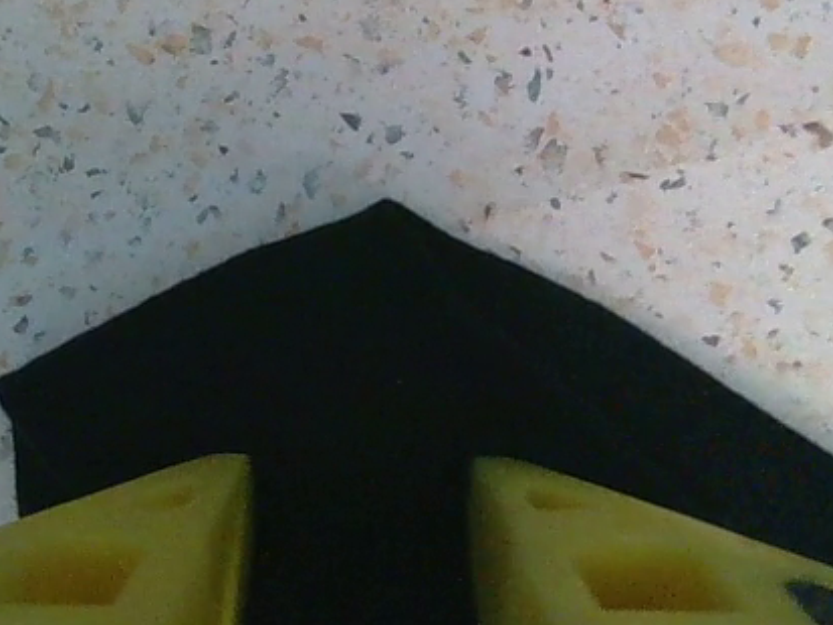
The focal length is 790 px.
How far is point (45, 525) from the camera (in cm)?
7.3
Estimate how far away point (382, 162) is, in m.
0.111
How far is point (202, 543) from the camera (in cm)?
7.0
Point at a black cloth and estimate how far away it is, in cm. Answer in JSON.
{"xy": [364, 351], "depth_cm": 10.4}
